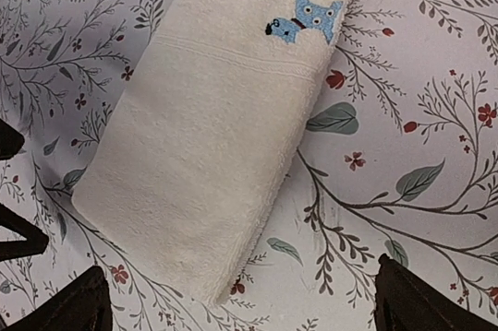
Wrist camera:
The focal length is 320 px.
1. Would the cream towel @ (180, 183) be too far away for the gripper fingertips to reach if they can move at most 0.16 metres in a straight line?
no
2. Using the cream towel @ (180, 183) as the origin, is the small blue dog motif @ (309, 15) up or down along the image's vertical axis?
up
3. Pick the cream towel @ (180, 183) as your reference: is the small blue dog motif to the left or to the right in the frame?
right
